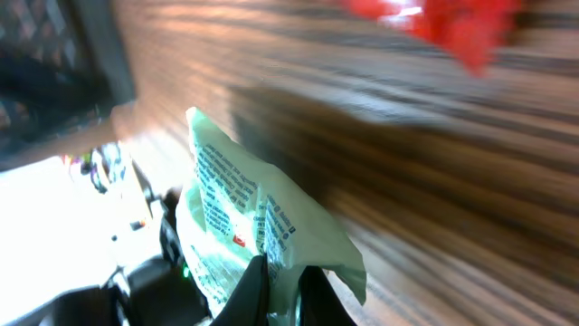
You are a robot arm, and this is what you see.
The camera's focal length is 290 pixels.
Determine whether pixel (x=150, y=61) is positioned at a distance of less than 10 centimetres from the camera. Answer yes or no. no
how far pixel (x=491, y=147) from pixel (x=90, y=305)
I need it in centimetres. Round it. 30
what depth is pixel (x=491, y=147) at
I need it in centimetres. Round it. 7
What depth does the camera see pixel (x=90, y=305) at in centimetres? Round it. 24
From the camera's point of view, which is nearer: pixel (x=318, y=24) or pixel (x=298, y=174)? pixel (x=318, y=24)
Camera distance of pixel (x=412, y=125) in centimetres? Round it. 8
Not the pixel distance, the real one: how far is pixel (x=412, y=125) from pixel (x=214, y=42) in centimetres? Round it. 11
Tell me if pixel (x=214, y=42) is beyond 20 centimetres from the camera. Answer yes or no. no
